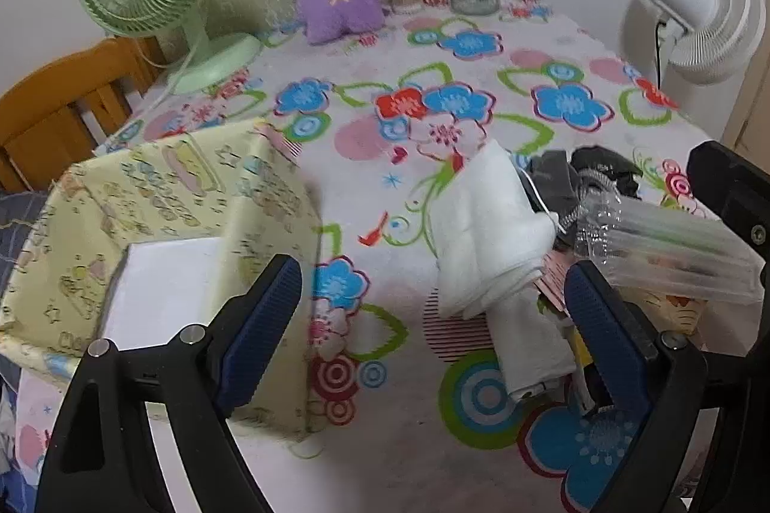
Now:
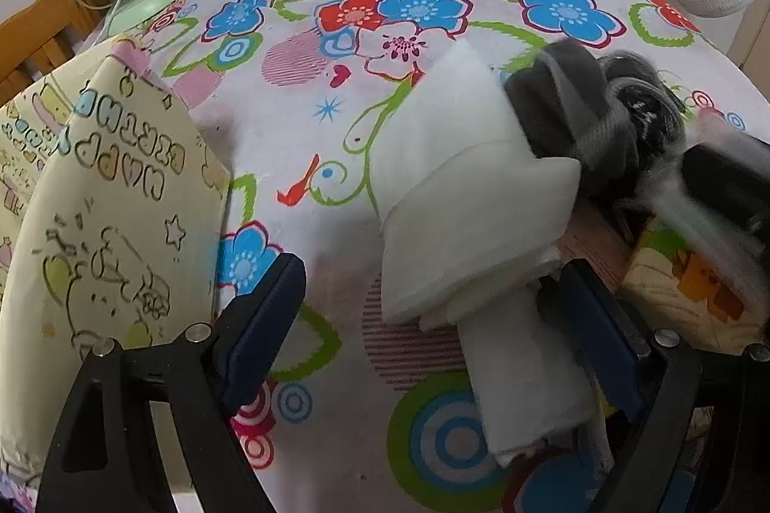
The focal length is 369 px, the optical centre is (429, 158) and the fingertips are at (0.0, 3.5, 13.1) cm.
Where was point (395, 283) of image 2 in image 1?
[447, 291]
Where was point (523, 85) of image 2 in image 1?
[529, 167]
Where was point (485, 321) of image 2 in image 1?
[503, 308]
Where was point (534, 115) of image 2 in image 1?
[535, 186]
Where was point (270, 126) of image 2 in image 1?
[347, 189]
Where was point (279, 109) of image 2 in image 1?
[353, 178]
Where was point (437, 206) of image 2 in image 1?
[475, 244]
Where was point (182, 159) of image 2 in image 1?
[300, 208]
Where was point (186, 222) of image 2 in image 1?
[302, 251]
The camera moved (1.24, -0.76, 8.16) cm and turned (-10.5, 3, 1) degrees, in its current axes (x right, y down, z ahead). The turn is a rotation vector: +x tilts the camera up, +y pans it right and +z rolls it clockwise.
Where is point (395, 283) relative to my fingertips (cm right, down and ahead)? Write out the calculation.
Match in image 1: (447, 291)
Lens distortion: small
Corrected for the turn = (447, 291) rotated by (10.5, -3, -1) degrees = (429, 218)
Disparity in y = 218 - 283 = -65 px
Pixels from centre = 218 - 158 = 60 px
Depth = (focal length * move down - pixels from centre * move ahead) / disparity = (369 * (-0.76) - 60 * 8.16) / (-65) = (-280.44 - 489.6) / (-65) = -770.04 / (-65) = 11.8 cm
Right of the camera = (x - centre x) * depth / focal length = (395 - 429) * 11.8 / 369 = -1.1 cm
Down from the camera = (y - centre y) * depth / focal length = (283 - 158) * 11.8 / 369 = 4.0 cm
Offset = (right, down, depth) - fingertips = (-1.1, 4.0, 11.8) - (0.0, 3.5, 13.1) = (-1.1, 0.5, -1.3) cm
Between the fingers? yes
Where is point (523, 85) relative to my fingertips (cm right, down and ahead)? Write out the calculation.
Match in image 1: (529, 167)
Lens distortion: small
Corrected for the turn = (529, 167) rotated by (10.5, -3, -1) degrees = (509, 98)
Disparity in x = 509 - 523 = -14 px
Pixels from centre = 509 - 429 = 80 px
Depth = (focal length * move right - pixels from centre * move ahead) / disparity = (369 * 1.24 - 80 * 8.16) / (-14) = (457.56 - 652.8) / (-14) = -195.24 / (-14) = 13.9 cm
Right of the camera: about 3.7 cm
Down from the camera: about -2.9 cm
Offset = (right, down, depth) - fingertips = (3.7, -2.9, 13.9) - (0.0, 3.5, 13.1) = (3.7, -6.4, 0.8) cm
Between the fingers? no
